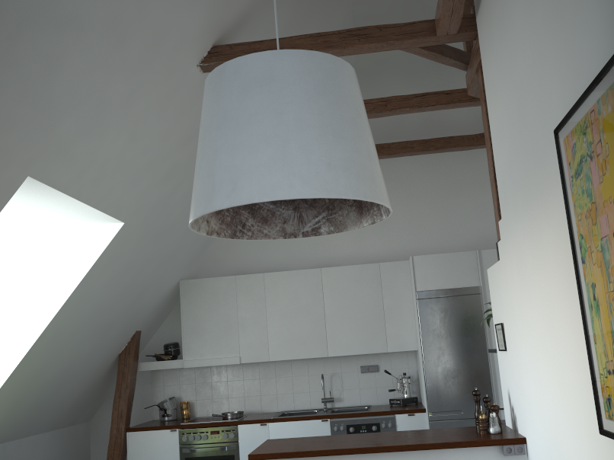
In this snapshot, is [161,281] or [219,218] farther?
[161,281]

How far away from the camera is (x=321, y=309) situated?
687cm

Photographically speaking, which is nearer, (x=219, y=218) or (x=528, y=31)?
(x=219, y=218)

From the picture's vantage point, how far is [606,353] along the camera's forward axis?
2.35 m

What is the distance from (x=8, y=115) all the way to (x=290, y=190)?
78.0 inches

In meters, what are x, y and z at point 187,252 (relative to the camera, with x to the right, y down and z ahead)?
(-1.20, 0.23, 6.79)

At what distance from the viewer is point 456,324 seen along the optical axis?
21.0ft

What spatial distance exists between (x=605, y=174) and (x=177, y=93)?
315 cm

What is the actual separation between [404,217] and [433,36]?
10.4ft

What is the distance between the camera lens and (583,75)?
7.91ft

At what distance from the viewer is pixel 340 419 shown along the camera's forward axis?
251 inches

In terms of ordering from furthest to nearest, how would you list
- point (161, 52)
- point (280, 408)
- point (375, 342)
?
point (280, 408) → point (375, 342) → point (161, 52)

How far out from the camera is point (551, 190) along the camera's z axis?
2.96 meters

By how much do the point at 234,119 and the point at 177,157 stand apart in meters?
3.23

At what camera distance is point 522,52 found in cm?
326

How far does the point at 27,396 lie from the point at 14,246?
1.29 m

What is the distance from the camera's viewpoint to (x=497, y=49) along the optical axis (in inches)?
151

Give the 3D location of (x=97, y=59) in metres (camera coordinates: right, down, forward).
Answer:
(-1.13, -0.92, 3.65)

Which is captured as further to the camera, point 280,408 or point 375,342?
point 280,408

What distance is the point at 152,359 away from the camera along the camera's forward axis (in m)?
7.44

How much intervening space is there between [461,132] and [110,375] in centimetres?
461

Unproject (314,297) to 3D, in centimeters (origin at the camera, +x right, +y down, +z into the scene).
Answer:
(8, 69, 690)

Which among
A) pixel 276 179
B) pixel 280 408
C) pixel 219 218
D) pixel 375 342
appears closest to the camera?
pixel 276 179
